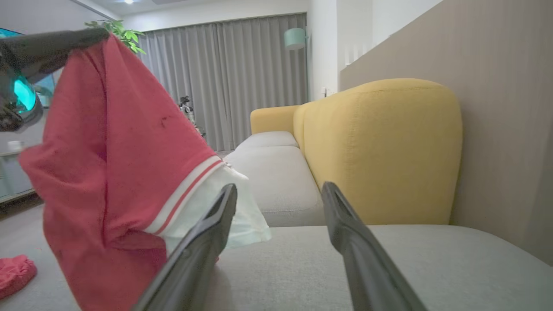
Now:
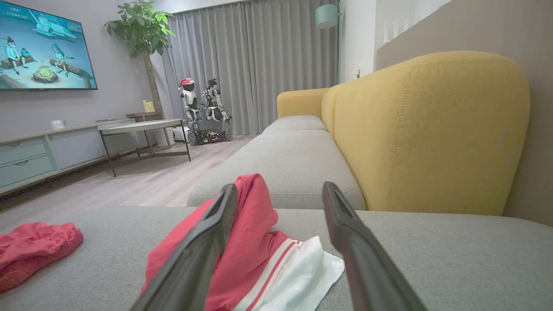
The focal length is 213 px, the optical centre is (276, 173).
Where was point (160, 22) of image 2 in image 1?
[130, 40]
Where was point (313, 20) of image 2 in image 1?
[282, 42]
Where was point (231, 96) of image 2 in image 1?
[205, 112]
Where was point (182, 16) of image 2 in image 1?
[153, 34]
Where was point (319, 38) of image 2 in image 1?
[289, 59]
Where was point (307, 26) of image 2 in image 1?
[277, 47]
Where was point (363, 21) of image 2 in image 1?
[327, 45]
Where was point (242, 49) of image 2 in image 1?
[215, 68]
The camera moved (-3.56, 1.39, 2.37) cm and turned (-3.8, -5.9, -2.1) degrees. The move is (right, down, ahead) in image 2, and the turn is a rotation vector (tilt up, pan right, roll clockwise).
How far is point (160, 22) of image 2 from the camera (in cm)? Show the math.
Same point in image 1: (130, 40)
Lens distortion: small
Without the rotation = (130, 40) rotated by (3.8, 5.9, 2.1) degrees = (160, 24)
Parallax in y = 24 - 22 = 2 px, too small to triangulate
Depth by eye ≈ 287.2 cm
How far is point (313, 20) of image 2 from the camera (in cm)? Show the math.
Same point in image 1: (282, 42)
Lens distortion: small
Without the rotation = (282, 42) rotated by (3.8, 5.9, 2.1) degrees = (310, 21)
Parallax in x = 310 - 313 = -3 px, too small to triangulate
Depth by eye ≈ 321.2 cm
